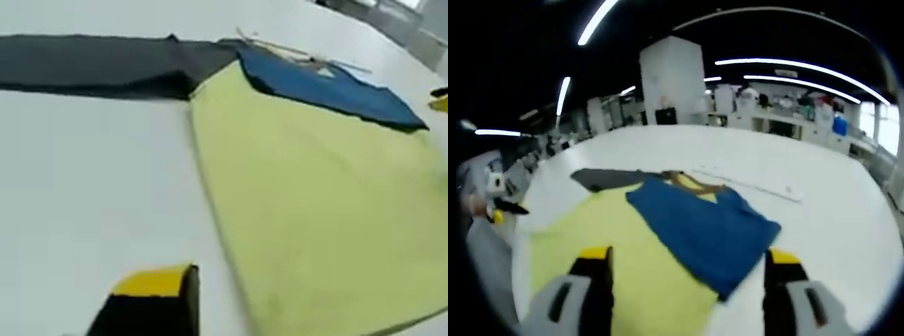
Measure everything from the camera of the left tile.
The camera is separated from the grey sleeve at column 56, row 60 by 30 centimetres.
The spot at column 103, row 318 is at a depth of 9 centimetres.
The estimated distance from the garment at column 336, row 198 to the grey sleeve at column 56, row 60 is 29 centimetres.
